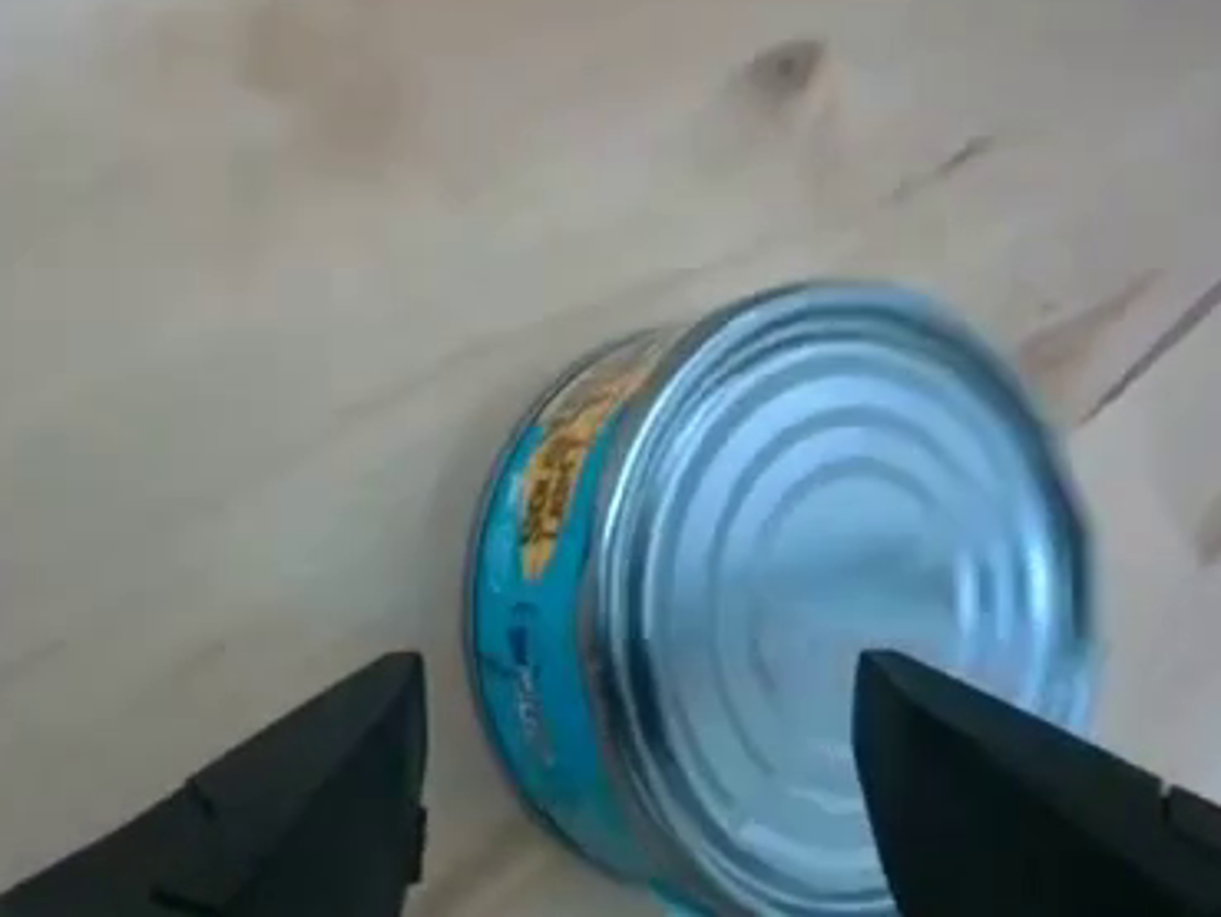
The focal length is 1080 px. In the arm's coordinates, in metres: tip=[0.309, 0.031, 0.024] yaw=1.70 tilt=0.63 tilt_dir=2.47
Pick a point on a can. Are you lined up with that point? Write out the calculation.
Can: at (812, 614)
Spot straight below the gripper: (625, 686)
Error right in the image ≈ 0.027 m
Error up in the image ≈ 0.008 m
Image right, in the arm's axes = (cos(yaw), sin(yaw)) = (cos(1.70), sin(1.70)) = (-0.129, 0.992)
Image up, in the arm's axes = (-sin(yaw), cos(yaw)) = (-0.992, -0.129)
Move = error right × image right + error up × image up = 0.027 × (-0.129, 0.992) + 0.008 × (-0.992, -0.129) = (-0.011, 0.026) m
Target = tip + move = (0.309, 0.031) + (-0.011, 0.026) = (0.298, 0.057) m
Length of the move = √((-0.011)² + 0.026²) = 0.028 m
Lined up (within 0.02 m)? 0.028 ≥ 0.02, so no
